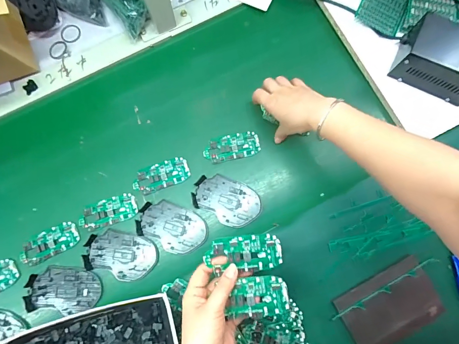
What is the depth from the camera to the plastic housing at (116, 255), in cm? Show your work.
Edges: (86, 243), (157, 262)
True size parallel to the image plane ≈ 12.4 cm
Size in pixels = √((157 - 86)² + (262 - 243)²) = 73 px
Focal length ≈ 300 px
Depth = focal length · true size / size in pixels = 300 · 12.4 / 73 = 51.0 cm
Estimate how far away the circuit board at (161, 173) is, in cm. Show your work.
Edges: (132, 186), (188, 166)
True size parallel to the image plane ≈ 10.4 cm
Size in pixels = √((188 - 132)² + (186 - 166)²) = 59 px
Depth = focal length · true size / size in pixels = 300 · 10.4 / 59 = 52.9 cm
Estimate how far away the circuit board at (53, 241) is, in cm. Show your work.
Edges: (19, 258), (78, 229)
True size parallel to the image plane ≈ 11.0 cm
Size in pixels = √((78 - 19)² + (258 - 229)²) = 66 px
Depth = focal length · true size / size in pixels = 300 · 11.0 / 66 = 50.0 cm
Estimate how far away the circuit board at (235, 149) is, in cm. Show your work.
Edges: (202, 153), (259, 141)
True size parallel to the image plane ≈ 10.2 cm
Size in pixels = √((259 - 202)² + (153 - 141)²) = 58 px
Depth = focal length · true size / size in pixels = 300 · 10.2 / 58 = 52.8 cm
